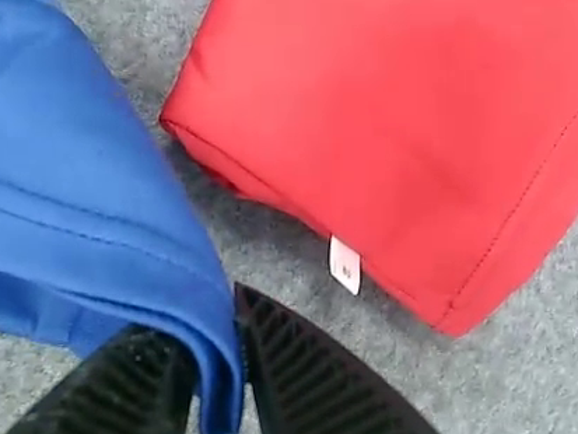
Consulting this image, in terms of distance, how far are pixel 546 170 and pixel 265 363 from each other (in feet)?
0.55

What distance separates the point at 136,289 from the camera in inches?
5.00

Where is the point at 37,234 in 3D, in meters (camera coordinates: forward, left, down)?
(0.136, 0.054, 0.004)

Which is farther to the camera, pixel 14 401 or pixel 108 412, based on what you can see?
pixel 14 401

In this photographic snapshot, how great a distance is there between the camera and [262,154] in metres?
0.19

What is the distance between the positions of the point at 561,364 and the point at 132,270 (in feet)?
0.80

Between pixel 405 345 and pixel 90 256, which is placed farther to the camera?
pixel 405 345

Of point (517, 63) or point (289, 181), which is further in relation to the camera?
point (517, 63)

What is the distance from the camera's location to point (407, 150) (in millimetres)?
216

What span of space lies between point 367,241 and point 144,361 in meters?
0.12

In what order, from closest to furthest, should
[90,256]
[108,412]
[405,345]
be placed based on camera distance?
[108,412] → [90,256] → [405,345]

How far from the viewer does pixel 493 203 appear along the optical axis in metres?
0.24

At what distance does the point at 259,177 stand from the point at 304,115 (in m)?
0.03

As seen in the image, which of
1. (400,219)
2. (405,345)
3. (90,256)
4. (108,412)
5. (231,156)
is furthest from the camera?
(405,345)

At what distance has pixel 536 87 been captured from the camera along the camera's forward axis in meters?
0.23

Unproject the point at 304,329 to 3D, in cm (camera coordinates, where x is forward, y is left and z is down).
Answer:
(12.1, -0.3, 2.1)

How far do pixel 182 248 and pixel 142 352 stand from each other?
0.092ft

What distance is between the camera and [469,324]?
247mm

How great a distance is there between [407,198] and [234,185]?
65 millimetres

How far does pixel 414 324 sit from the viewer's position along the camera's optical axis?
10.37 inches

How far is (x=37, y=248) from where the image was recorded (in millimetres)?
135

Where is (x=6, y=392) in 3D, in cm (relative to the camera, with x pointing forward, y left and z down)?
(19.8, 8.9, 5.5)

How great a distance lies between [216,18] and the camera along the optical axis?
18.8cm
